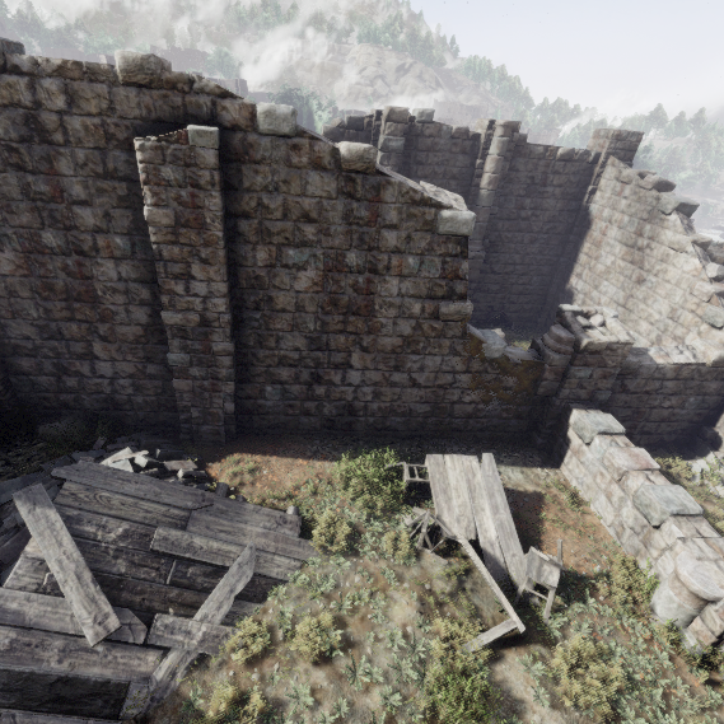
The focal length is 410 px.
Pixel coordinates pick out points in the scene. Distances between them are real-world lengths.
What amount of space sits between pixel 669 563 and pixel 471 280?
44.8 feet

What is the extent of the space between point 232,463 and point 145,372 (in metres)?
2.90

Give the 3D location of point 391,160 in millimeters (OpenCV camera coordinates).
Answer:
(1061, -7377, 15106)

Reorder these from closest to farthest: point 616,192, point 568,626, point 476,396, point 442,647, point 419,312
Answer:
point 442,647 < point 568,626 < point 419,312 < point 476,396 < point 616,192

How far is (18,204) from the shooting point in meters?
7.26

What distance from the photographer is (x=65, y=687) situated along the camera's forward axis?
500cm

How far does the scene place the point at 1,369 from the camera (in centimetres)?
887

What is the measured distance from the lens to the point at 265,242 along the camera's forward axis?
8045 millimetres

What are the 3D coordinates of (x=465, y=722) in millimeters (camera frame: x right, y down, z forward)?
(1352, 4734, 5282)

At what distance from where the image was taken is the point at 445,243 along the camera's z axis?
8.44 meters

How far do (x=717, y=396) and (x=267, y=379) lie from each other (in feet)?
39.9

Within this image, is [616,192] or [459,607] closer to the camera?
[459,607]

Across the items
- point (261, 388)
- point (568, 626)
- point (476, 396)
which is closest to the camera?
point (568, 626)

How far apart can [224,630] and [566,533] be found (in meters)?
6.96

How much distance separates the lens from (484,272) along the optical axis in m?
18.9

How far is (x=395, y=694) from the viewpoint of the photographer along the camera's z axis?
563 cm

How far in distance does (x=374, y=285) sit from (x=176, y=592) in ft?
21.6

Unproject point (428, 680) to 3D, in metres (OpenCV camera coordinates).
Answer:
(0.96, 4.63, 5.86)

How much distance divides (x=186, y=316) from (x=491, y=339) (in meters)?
6.91

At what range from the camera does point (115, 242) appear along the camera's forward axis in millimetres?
7756

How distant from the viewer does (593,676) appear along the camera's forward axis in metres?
6.20

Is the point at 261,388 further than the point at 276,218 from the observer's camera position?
Yes
